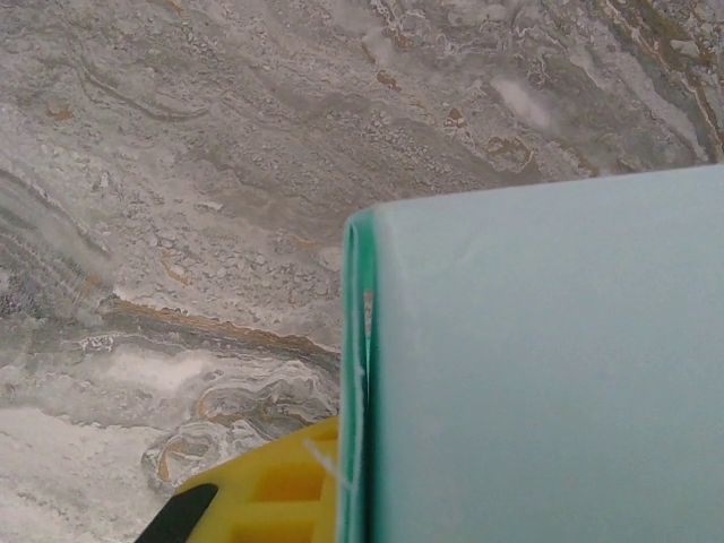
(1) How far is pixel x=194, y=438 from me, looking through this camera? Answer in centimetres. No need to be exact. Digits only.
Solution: 17
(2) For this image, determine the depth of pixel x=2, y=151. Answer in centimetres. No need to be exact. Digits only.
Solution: 17
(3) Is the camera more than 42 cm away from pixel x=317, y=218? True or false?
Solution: false
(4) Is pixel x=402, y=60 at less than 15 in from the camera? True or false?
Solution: true
